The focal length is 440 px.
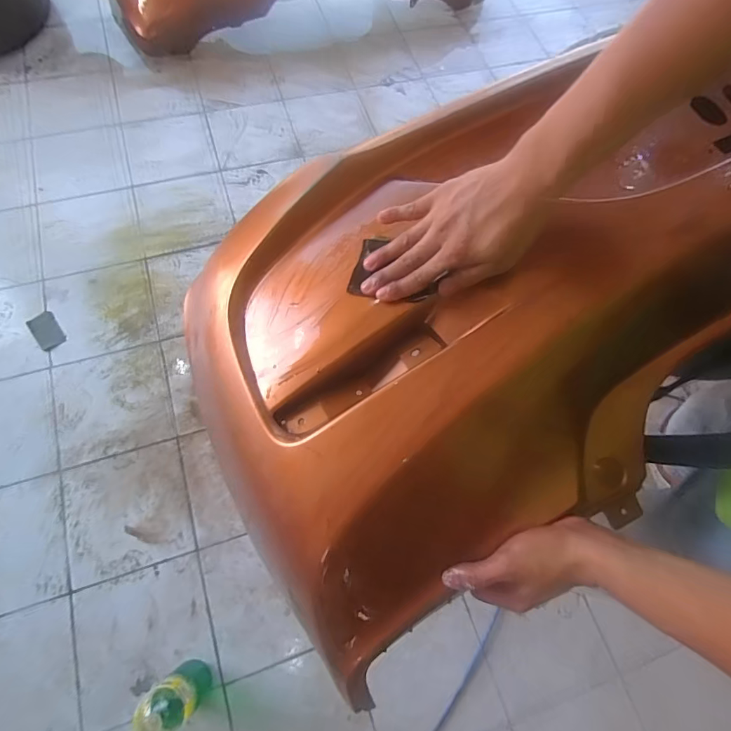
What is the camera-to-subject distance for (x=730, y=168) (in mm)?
449

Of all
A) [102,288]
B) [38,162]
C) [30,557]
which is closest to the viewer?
[30,557]

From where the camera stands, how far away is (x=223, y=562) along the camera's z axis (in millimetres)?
1142

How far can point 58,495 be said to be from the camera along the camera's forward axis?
47.26 inches

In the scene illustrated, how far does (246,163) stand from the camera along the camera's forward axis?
166.6 cm

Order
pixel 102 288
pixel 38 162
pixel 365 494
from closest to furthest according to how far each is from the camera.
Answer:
pixel 365 494 < pixel 102 288 < pixel 38 162

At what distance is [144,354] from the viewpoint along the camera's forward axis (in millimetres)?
1346

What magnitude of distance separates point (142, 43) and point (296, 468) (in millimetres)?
2341

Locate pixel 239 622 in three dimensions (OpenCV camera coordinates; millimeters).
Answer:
(-314, 641, 1091)

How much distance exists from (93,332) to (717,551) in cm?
156.7

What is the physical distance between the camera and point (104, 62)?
2042 millimetres

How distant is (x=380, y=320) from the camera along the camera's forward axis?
428 millimetres

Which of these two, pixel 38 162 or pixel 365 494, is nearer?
pixel 365 494

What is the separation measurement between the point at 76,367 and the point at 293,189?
1136 millimetres

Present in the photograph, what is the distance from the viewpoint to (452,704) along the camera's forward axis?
1.04 m

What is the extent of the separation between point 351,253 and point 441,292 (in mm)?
111

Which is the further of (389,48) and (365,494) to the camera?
(389,48)

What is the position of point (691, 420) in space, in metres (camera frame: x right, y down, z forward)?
(0.589, 0.099, 0.790)

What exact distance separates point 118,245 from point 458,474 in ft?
4.97

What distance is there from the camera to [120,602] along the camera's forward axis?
1.09 m

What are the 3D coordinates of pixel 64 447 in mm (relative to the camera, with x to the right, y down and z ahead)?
(-860, 235, 1249)

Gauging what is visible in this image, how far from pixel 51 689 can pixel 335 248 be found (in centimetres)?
131.7
